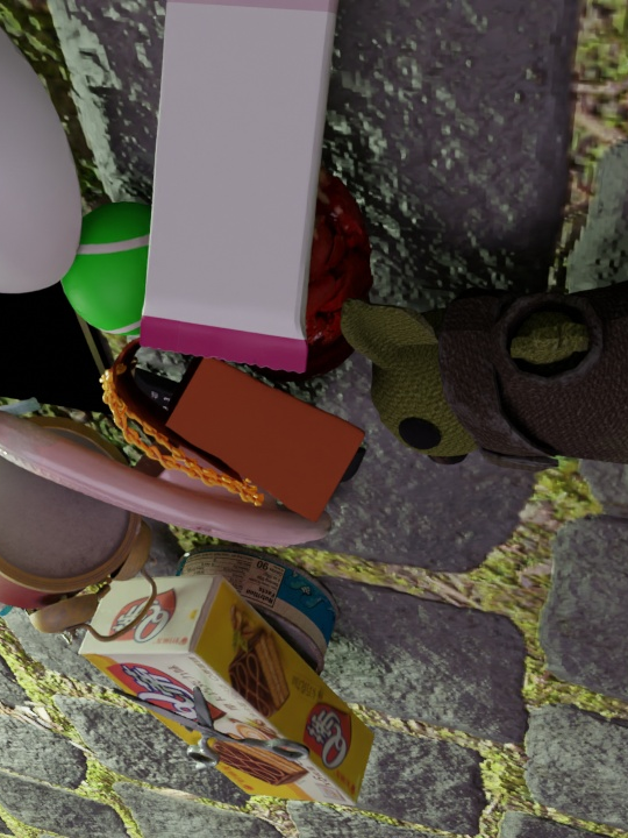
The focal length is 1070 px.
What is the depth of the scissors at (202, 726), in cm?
75.7
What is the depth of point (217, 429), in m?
0.498
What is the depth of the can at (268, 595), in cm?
80.5
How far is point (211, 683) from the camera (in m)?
0.758
